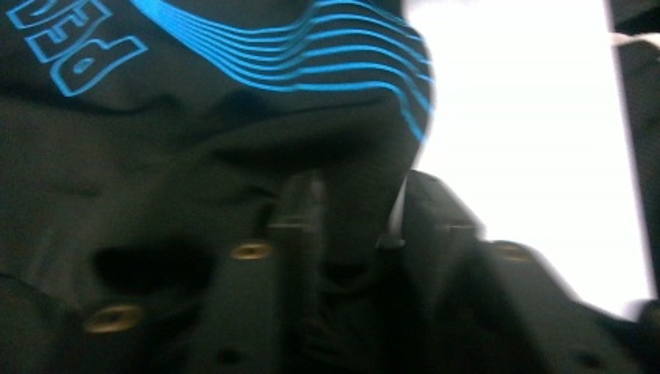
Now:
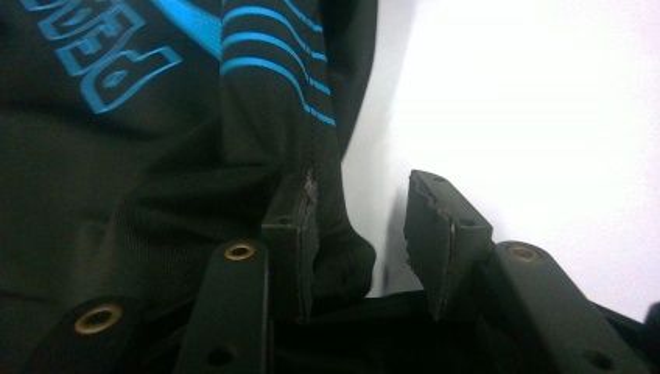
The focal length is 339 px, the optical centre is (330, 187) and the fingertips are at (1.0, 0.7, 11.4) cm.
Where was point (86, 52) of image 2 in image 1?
[55, 40]
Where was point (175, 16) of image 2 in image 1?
[142, 7]
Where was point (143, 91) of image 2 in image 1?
[112, 76]
